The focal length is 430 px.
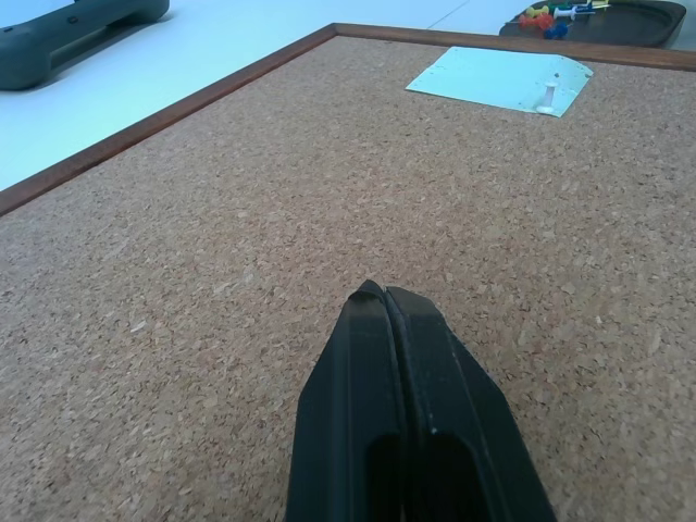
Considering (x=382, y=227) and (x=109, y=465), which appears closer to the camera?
(x=109, y=465)

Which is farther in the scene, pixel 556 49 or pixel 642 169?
pixel 556 49

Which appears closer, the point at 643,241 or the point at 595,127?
the point at 643,241

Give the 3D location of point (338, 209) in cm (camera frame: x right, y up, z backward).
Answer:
(-0.3, 1.9, -14.9)

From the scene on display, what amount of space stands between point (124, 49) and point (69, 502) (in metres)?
0.417

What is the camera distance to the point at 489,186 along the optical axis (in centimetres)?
14.7

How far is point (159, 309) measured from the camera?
0.125m

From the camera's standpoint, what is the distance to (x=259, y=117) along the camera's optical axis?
0.212 m

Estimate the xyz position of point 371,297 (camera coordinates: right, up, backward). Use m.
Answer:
(0.005, -0.007, -0.097)

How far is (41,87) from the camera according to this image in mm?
337

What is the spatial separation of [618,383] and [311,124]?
16.0cm

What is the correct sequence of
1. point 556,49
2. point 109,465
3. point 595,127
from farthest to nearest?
point 556,49 → point 595,127 → point 109,465

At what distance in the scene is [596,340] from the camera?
0.100m

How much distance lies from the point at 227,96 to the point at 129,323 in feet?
0.531

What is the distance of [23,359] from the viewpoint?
0.118 metres

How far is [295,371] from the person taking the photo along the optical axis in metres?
0.104

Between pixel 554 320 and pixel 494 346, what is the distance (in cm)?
1.7

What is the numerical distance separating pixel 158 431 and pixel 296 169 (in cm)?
10.9

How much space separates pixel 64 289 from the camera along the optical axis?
137 mm

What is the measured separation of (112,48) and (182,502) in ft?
1.452

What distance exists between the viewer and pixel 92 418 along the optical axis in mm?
102

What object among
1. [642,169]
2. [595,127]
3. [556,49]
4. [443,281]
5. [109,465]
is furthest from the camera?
[556,49]

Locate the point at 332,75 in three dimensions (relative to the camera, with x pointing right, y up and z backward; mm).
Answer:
(-9, 107, -240)
